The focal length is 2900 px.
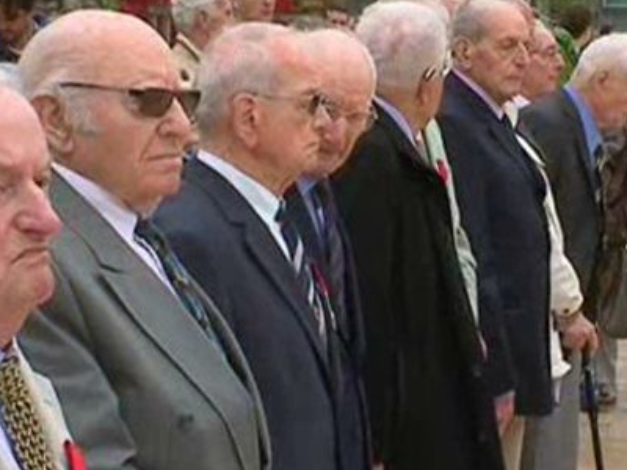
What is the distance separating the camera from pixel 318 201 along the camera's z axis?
7491mm

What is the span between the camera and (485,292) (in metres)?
9.19

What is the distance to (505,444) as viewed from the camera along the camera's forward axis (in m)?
10.1

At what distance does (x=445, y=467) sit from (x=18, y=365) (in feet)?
13.8

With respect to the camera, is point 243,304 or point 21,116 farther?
point 243,304

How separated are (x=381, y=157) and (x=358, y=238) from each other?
24 centimetres

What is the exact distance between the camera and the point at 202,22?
12.3 metres

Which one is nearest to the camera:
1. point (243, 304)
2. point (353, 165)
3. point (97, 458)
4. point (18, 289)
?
point (18, 289)

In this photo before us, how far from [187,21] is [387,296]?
4.31 meters

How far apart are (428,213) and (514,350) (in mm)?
1258

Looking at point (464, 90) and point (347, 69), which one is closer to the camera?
point (347, 69)

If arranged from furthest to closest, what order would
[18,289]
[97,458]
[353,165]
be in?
1. [353,165]
2. [97,458]
3. [18,289]

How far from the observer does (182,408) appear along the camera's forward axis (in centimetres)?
529

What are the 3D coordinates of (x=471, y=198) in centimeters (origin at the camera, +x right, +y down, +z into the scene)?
(50, -12, 918)

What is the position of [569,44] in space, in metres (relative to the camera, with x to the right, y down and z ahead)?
(1.74, -1.29, 19.71)

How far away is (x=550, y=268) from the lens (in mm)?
9839

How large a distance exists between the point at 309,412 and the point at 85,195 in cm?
112

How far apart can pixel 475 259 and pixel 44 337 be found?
4.12m

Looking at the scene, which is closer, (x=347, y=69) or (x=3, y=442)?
(x=3, y=442)

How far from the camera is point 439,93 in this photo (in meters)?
8.55

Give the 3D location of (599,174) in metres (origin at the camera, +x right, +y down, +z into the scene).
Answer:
(1.19, -0.25, 12.08)

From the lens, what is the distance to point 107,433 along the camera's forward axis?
513 cm

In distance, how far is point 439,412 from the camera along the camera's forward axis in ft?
27.6
